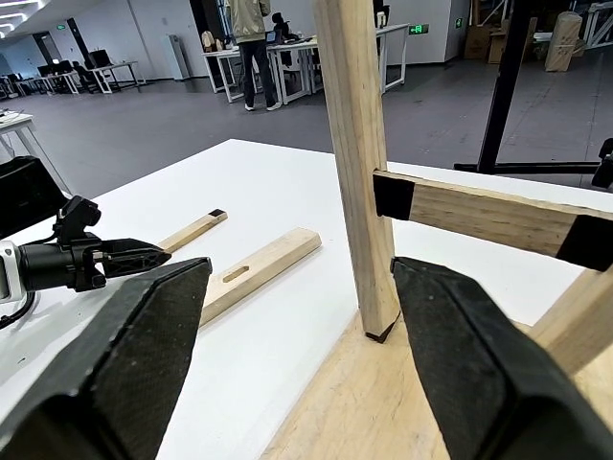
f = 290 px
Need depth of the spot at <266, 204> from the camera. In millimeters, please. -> About 472 millimeters
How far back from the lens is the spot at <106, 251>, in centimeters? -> About 33 centimeters
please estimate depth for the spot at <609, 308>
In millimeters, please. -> About 128 millimeters
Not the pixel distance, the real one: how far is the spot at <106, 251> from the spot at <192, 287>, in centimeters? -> About 31 centimeters
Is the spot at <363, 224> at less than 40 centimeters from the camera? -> Yes
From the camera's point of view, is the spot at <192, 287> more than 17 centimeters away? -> No
